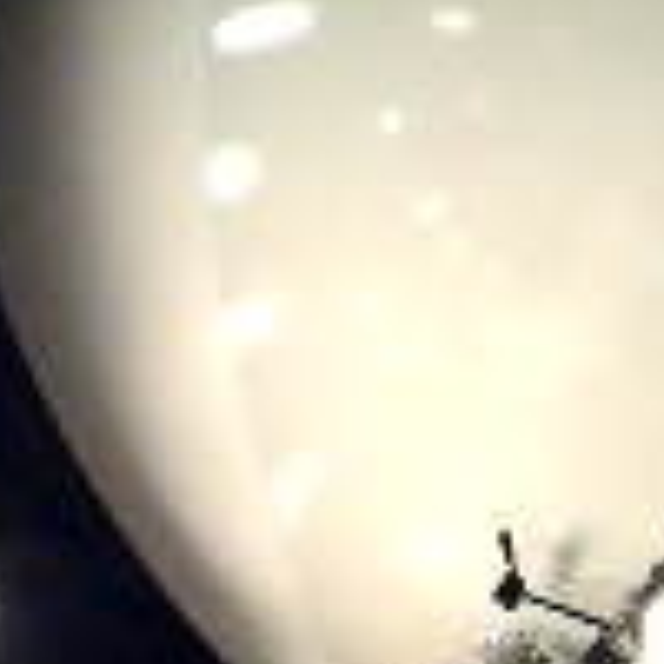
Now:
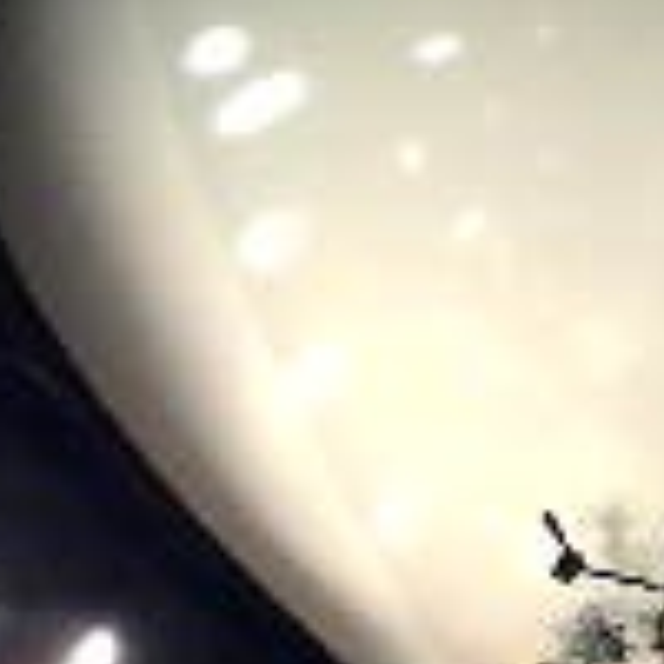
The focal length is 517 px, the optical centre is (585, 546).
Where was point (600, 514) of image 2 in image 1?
[556, 545]
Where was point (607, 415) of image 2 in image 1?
[599, 446]
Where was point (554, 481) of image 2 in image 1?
[515, 501]
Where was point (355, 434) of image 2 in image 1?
[296, 409]
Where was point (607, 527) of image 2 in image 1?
[560, 559]
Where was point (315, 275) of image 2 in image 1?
[306, 222]
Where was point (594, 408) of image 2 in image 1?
[587, 436]
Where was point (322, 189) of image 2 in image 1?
[352, 126]
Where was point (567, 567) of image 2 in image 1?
[510, 592]
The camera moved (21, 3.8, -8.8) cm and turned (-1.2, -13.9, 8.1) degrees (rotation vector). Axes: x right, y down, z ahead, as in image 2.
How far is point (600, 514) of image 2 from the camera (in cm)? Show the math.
Match in image 1: (556, 545)
Lens distortion: small
Corrected for the turn = (556, 545) rotated by (1.2, 13.9, -8.1) degrees = (682, 529)
Parallax in x = 682 - 600 = 82 px
Pixels from centre = 682 - 585 = 97 px
Depth = (focal length × move right - pixels from centre × move ahead) / parallax = (517 × 21 - 97 × (-8.8)) / 82 = (10857 - (-853.6)) / 82 = 11710.6 / 82 = 142.8 cm
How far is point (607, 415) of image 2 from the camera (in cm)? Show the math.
Match in image 1: (599, 446)
Lens distortion: small
Corrected for the turn = (599, 446) rotated by (1.2, 13.9, -8.1) degrees = (712, 421)
Parallax in x = 712 - 607 = 105 px
Pixels from centre = 712 - 585 = 127 px
Depth = (focal length × move right - pixels from centre × move ahead) / parallax = (517 × 21 - 127 × (-8.8)) / 105 = (10857 - (-1117.6)) / 105 = 11974.6 / 105 = 114.0 cm
